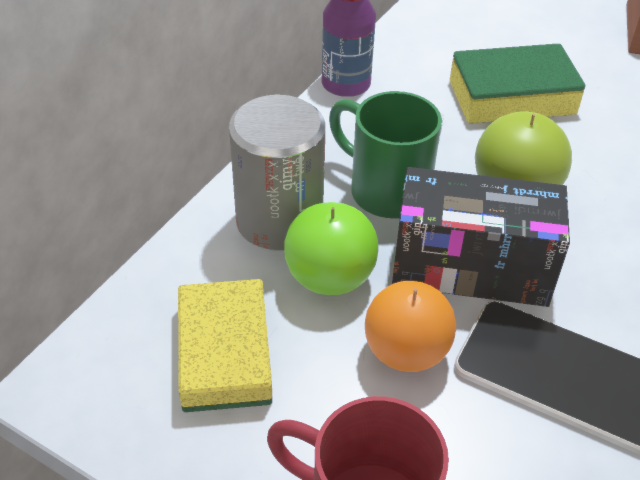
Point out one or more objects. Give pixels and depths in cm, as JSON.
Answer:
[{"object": "sponge", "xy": [516, 82], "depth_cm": 83.1}, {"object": "can", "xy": [275, 166], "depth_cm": 65.1}]

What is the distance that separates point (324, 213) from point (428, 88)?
10.99 inches

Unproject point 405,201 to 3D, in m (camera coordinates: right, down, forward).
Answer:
(0.065, -0.029, 0.659)

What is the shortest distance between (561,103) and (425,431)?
0.43m

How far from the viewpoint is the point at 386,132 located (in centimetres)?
77.0

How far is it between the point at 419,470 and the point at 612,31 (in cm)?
60.6

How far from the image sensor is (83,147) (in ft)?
3.19

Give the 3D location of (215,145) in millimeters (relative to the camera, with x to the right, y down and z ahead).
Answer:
(-147, -133, 1225)

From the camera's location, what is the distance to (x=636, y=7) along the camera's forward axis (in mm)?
925

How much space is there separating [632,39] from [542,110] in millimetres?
160

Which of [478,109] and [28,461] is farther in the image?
[28,461]

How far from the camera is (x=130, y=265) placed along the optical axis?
2.328ft

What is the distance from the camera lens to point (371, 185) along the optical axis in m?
0.73

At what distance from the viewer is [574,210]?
0.76 meters

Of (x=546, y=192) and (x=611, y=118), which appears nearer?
(x=546, y=192)

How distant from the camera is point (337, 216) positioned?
0.66 m

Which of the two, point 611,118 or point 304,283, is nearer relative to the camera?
point 304,283

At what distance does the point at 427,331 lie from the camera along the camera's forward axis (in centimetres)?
60.2
